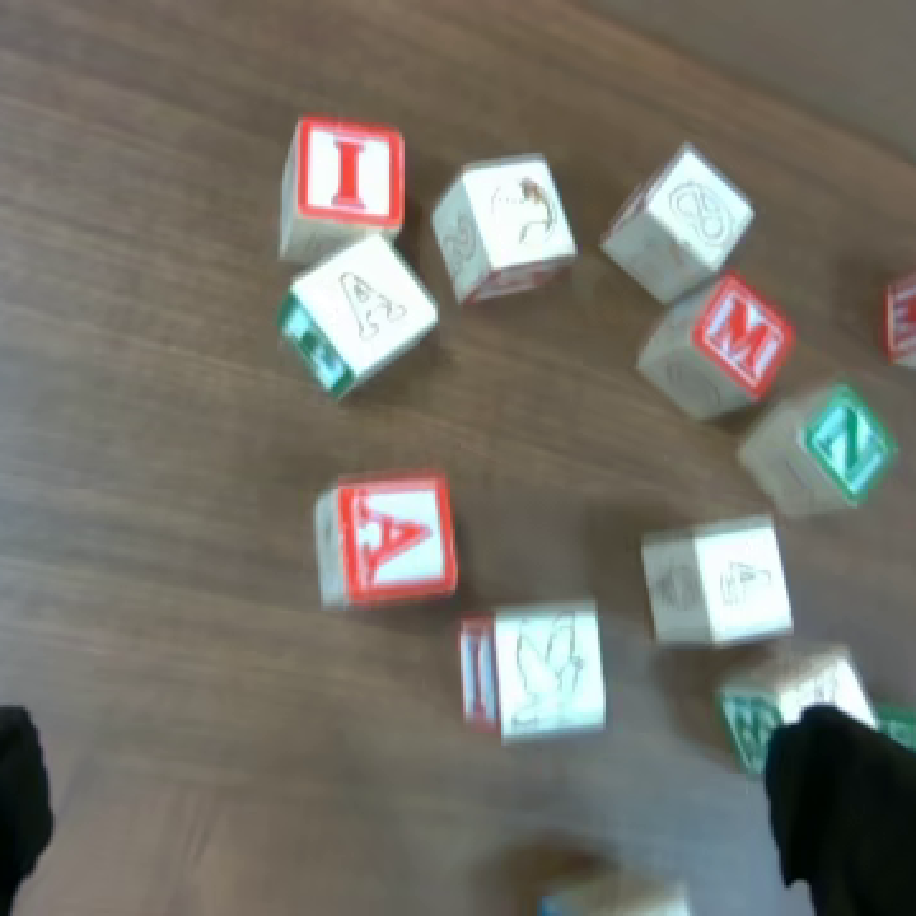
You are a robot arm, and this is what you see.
**Question:** If the two objects switched spots, which would shift right in the camera's view, the green-lettered cube located at (360, 309) or the dog-picture cube located at (530, 647)?
**Answer:** The green-lettered cube

**Question:** Does nudging the green-lettered cube located at (360, 309) toward the right edge of the picture mean closing in on the dog-picture cube located at (530, 647) sideways?
**Answer:** Yes

**Question:** Printing this photo line by line beginning at the top, would the dog-picture cube located at (530, 647) start printing earlier than the green-lettered cube located at (360, 309)?
**Answer:** No

